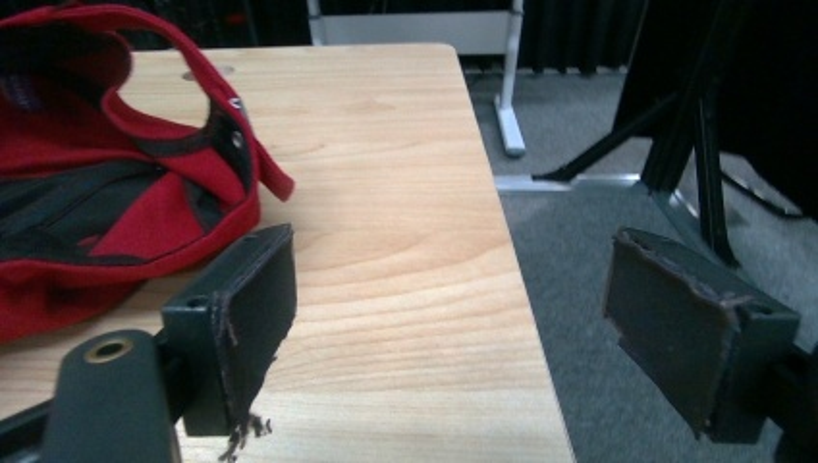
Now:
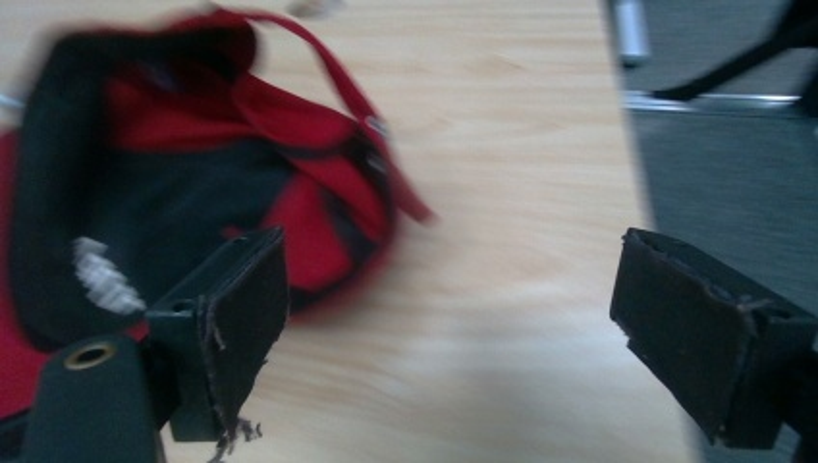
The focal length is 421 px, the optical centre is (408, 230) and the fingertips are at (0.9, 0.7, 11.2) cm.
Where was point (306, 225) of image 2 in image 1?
[166, 216]
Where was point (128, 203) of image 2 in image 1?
out of view
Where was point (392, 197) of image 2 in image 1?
[253, 173]
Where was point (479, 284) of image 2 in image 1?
[353, 260]
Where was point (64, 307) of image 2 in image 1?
out of view
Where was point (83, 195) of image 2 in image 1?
out of view
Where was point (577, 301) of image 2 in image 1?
[444, 264]
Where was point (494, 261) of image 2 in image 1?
[366, 241]
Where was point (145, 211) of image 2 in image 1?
out of view
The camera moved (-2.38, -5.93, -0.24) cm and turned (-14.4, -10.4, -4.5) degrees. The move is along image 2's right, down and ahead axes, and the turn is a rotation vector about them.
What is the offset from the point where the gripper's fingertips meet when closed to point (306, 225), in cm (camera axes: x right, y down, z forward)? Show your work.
Same point in image 1: (166, 216)
Lens distortion: small
Without the rotation = (166, 216) rotated by (14.4, 10.4, 4.5) degrees = (257, 97)
Shift in y = 97 - 225 = -128 px
Pixels from centre = 97 - 230 = -133 px
Depth = (focal length · move down - pixels from centre · move ahead) / shift = (421 · (-5.93) - (-133) · (-0.24)) / (-128) = (-2496.53 - 31.92) / (-128) = -2528.45 / (-128) = 19.8 cm
Right of the camera = (x - centre x) · depth / focal length = (306 - 408) · 19.8 / 421 = -4.8 cm
Down from the camera = (y - centre y) · depth / focal length = (225 - 230) · 19.8 / 421 = -0.2 cm
Offset = (right, down, depth) - fingertips = (-4.8, -0.2, 19.8) - (0.9, 0.7, 11.2) = (-5.7, -0.9, 8.6) cm
Between the fingers? no
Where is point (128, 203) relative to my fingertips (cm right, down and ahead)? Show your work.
Same point in image 1: out of view, so can't triangulate
Depth by eye ≈ 23.0 cm
Right of the camera ≈ -15.5 cm
Down from the camera ≈ -1.5 cm
Offset = (right, down, depth) - fingertips = (-15.5, -1.5, 23.0) - (0.9, 0.7, 11.2) = (-16.4, -2.2, 11.8) cm
Between the fingers? no
